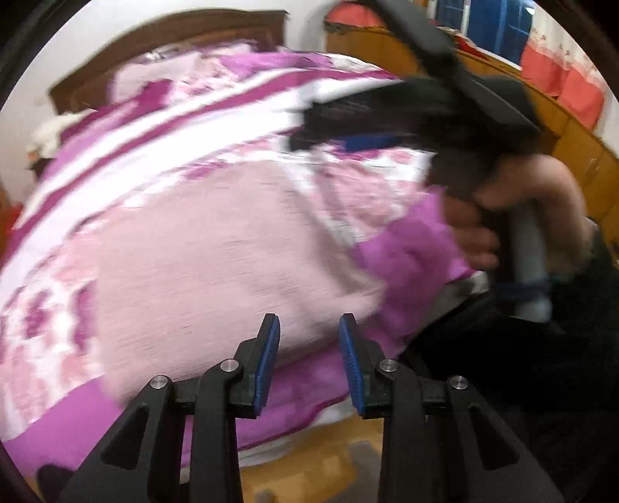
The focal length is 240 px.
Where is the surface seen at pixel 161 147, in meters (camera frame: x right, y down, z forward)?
(-0.301, -0.226, 0.371)

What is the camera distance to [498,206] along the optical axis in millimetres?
102

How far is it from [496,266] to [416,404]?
0.110 metres

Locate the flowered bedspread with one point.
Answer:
(93,349)

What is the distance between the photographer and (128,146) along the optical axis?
421 millimetres

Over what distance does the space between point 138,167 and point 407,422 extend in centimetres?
50.4

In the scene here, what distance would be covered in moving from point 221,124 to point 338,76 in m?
0.416

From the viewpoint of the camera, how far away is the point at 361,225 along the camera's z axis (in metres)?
0.243

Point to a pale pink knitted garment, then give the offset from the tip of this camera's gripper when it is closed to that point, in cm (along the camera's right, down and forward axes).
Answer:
(231, 252), offset (-6.5, -4.1, 6.0)

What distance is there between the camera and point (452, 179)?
11.9 centimetres

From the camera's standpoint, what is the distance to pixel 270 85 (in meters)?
0.555

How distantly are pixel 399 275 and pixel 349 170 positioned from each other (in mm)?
161

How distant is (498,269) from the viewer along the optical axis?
116mm

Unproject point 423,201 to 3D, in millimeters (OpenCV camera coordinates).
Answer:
(140, -72, 264)

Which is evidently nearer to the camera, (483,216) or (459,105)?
(459,105)

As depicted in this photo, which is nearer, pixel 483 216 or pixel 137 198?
pixel 483 216

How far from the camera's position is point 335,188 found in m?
0.275

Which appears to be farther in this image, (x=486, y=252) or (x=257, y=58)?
(x=257, y=58)

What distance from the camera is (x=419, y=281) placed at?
0.216m
